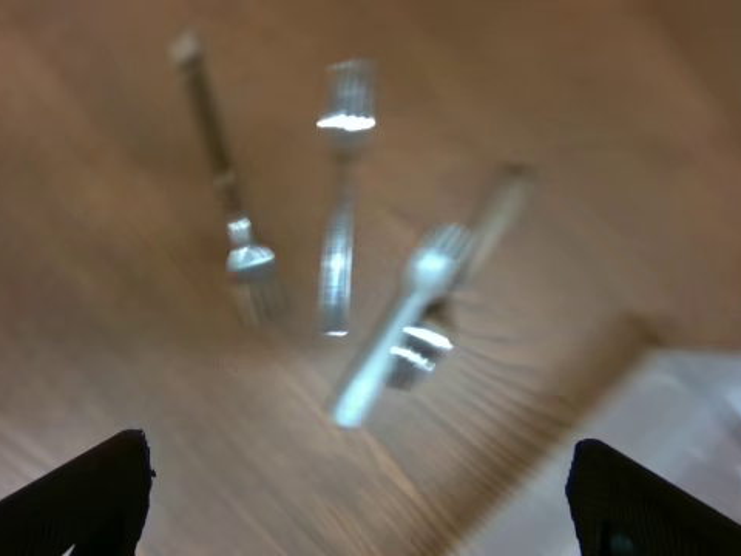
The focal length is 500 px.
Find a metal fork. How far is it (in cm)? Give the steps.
Pixel: (346, 121)
Edges: (345, 62), (345, 332)
Size in the image = 332 − 62 = 270 px
True size ≈ 18.9 cm
Distance = focal length × true size / size in the image = 500 × 18.9 / 270 = 35.0 cm
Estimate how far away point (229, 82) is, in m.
0.339
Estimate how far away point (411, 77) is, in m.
0.358
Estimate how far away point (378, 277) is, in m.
0.353
